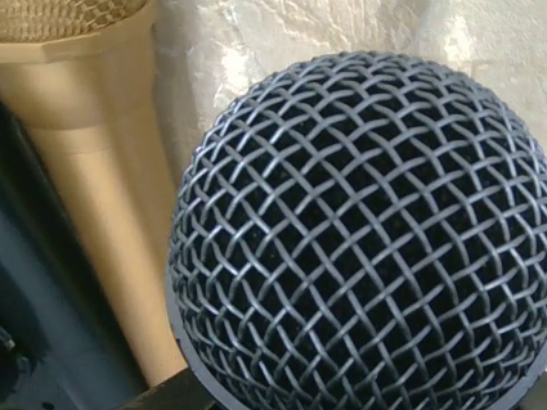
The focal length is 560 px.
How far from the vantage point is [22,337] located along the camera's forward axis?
0.232m

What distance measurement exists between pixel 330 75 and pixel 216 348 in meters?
0.040

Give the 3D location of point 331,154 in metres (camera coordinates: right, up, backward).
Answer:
(0.007, 0.006, -0.069)

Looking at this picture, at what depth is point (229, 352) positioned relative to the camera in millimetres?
74

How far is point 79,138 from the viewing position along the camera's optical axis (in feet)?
0.547

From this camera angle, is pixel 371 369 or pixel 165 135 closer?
pixel 371 369

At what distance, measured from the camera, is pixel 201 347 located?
80 mm

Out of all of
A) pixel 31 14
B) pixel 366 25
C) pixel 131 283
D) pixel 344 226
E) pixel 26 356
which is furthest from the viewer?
pixel 26 356

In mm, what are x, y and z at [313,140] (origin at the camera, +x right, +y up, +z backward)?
(5, 8, -70)

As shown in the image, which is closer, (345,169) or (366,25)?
(345,169)

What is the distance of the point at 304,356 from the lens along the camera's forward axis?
0.068 metres

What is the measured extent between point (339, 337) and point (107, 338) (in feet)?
0.612

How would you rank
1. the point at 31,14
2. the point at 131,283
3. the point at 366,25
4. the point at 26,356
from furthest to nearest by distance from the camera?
the point at 26,356 > the point at 131,283 > the point at 366,25 > the point at 31,14

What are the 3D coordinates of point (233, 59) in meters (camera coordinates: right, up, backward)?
(-0.012, 0.046, -0.188)

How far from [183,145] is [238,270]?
0.143 metres

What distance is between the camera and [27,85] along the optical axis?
0.153m

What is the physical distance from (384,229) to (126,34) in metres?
0.110

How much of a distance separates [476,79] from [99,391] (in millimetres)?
194

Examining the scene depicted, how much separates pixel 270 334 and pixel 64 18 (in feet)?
0.348

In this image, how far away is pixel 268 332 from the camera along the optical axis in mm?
70

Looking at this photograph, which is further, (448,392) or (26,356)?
(26,356)

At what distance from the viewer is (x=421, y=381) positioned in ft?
0.217

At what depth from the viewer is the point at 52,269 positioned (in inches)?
8.30
